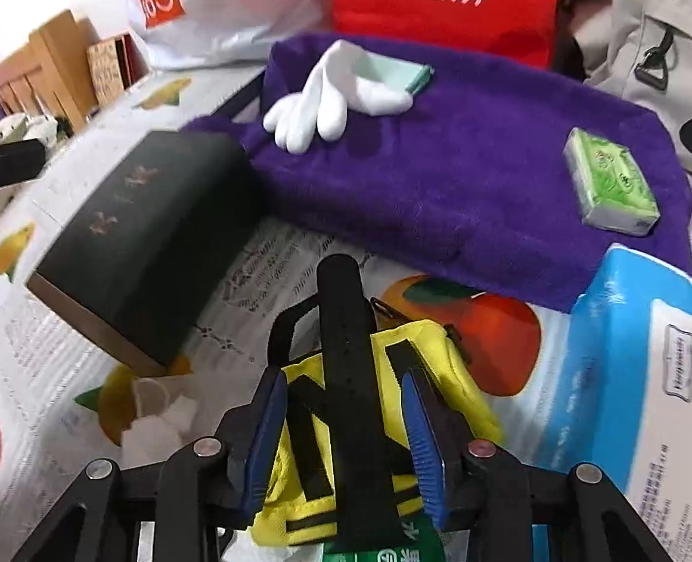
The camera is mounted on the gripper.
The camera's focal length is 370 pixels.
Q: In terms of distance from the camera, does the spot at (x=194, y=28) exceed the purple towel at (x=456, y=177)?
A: yes
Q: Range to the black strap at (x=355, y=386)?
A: 12.7cm
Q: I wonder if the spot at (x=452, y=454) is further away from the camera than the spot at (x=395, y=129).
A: no
